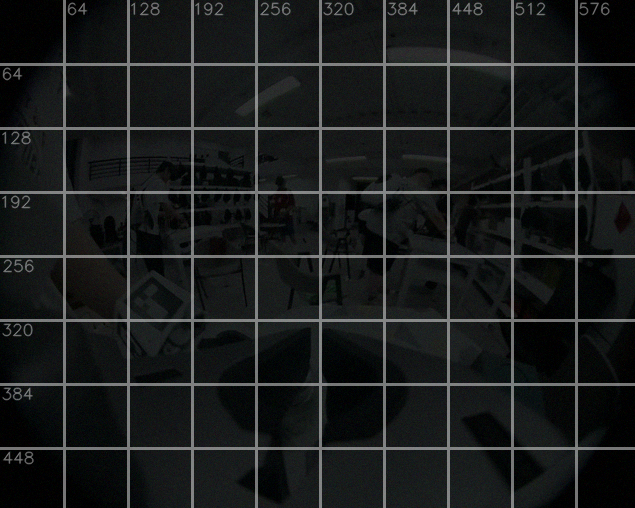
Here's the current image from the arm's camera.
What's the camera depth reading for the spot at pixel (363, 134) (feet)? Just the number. 9.4
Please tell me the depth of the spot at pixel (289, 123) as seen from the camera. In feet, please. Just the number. 8.4
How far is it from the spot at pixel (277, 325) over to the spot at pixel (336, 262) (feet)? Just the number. 8.2
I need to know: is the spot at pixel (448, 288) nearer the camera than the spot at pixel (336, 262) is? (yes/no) Yes
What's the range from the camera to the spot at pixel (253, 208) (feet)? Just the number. 10.6
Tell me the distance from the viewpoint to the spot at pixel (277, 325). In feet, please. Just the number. 1.2
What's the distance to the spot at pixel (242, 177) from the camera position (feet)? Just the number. 9.7
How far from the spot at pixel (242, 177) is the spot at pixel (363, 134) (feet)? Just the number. 9.8
